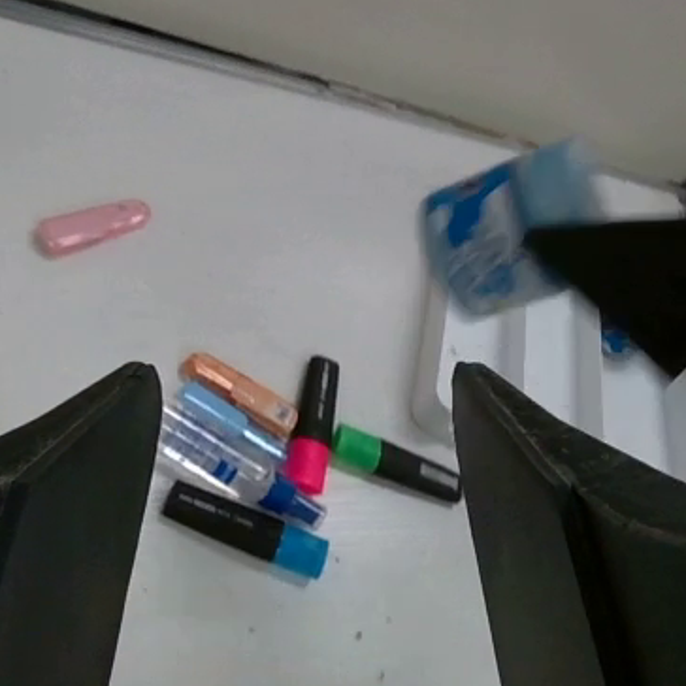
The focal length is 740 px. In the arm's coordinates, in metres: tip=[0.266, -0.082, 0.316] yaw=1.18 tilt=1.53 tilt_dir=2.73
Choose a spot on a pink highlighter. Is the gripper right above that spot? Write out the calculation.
Pink highlighter: at (61, 236)
Spot straight below the gripper: (65, 657)
Offset right in the picture ≈ -0.059 m
Offset up in the picture ≈ 0.255 m
Picture right, in the arm's axes = (cos(yaw), sin(yaw)) = (cos(1.18), sin(1.18)) = (0.381, 0.925)
Picture up, in the arm's axes = (-sin(yaw), cos(yaw)) = (-0.925, 0.381)
Move = offset right × picture right + offset up × picture up = -0.059 × (0.381, 0.925) + 0.255 × (-0.925, 0.381) = (-0.258, 0.043) m
Goal = tip + move = (0.266, -0.082) + (-0.258, 0.043) = (0.008, -0.039) m
Distance to move = √((-0.258)² + 0.043²) = 0.262 m
Lined up (within 0.02 m)? 0.262 ≥ 0.02, so no
